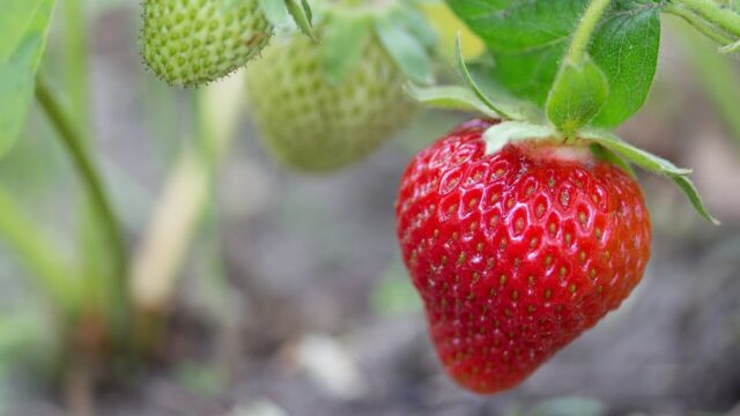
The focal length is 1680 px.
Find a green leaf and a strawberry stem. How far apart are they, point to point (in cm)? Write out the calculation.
Green leaf: at (651, 166), depth ≈ 21.0 cm
Strawberry stem: at (84, 169), depth ≈ 25.3 cm
Offset in the image plane ≈ 7.8 cm
Depth offset = 25.3 - 21.0 = 4.3 cm
Total distance = sqrt(offset in the image plane^2 + depth offset^2) = sqrt(7.8^2 + 4.3^2) = 8.9 cm
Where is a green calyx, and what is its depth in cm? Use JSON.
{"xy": [553, 120], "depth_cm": 21.2}
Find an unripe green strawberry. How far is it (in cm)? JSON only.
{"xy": [325, 105], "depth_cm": 26.3}
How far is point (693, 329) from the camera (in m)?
0.30
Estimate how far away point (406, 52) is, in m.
0.26
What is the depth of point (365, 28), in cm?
25.7
